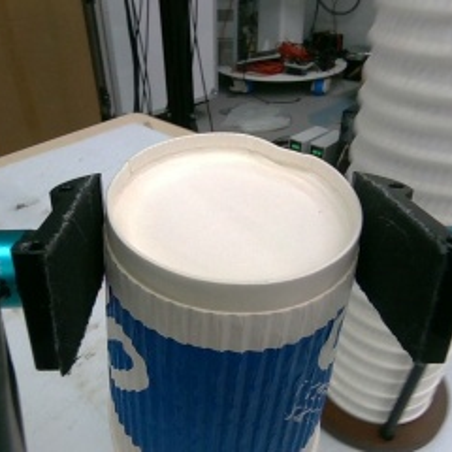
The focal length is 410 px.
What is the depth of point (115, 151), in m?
0.67
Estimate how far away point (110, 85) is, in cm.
213.4
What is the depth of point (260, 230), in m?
0.09
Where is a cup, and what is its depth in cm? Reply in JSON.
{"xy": [232, 311], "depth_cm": 7.6}
